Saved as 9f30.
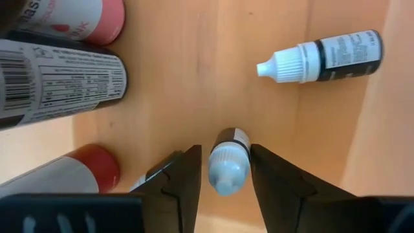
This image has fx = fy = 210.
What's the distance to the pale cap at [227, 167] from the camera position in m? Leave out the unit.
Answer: 0.082
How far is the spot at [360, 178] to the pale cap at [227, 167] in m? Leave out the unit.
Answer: 0.080
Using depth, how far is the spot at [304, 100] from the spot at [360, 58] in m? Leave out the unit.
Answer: 0.032
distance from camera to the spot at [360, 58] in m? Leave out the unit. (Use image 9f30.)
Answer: 0.083
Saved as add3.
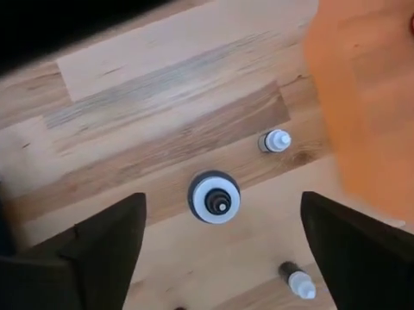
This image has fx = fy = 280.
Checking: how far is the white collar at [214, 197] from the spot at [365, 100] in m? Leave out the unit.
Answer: 0.196
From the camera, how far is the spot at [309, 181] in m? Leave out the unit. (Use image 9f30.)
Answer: 0.066
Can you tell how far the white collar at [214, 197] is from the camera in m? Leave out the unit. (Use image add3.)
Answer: 0.161
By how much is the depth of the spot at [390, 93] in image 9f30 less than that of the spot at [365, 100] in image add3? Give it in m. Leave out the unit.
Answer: 0.168
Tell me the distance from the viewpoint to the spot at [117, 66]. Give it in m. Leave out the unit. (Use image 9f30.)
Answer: 0.112
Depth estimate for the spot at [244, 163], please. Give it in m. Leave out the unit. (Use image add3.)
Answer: 0.261
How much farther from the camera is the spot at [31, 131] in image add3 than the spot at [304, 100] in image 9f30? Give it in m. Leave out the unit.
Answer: 0.142
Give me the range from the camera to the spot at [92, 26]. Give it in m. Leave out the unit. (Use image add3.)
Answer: 0.256
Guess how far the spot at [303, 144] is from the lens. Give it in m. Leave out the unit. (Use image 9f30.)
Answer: 0.113
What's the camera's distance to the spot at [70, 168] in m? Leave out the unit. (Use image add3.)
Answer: 0.252
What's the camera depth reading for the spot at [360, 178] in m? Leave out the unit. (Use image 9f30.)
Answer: 0.111
